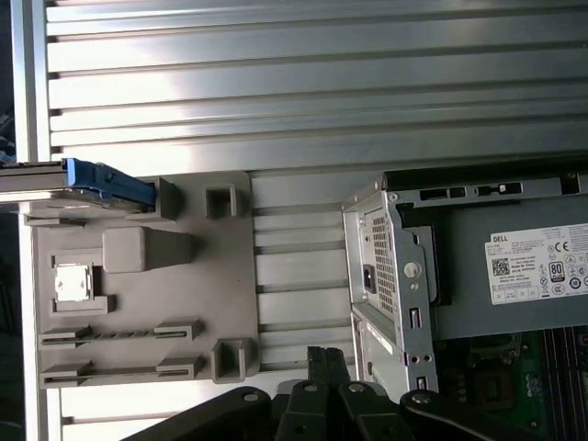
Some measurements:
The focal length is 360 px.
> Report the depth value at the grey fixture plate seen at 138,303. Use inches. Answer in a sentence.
Along the camera's viewing axis, the grey fixture plate seen at 138,303 is 14.3 inches out.
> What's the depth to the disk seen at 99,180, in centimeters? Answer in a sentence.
The depth of the disk seen at 99,180 is 23.0 centimeters.
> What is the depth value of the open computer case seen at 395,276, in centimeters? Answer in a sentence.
The open computer case seen at 395,276 is at a depth of 20.4 centimeters.
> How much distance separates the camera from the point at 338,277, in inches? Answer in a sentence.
From where the picture was taken, the point at 338,277 is about 14.6 inches away.
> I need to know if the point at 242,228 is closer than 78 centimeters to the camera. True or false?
true
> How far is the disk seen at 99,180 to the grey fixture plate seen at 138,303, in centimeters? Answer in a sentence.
The estimated distance from the grey fixture plate seen at 138,303 to the disk seen at 99,180 is 17.3 centimeters.
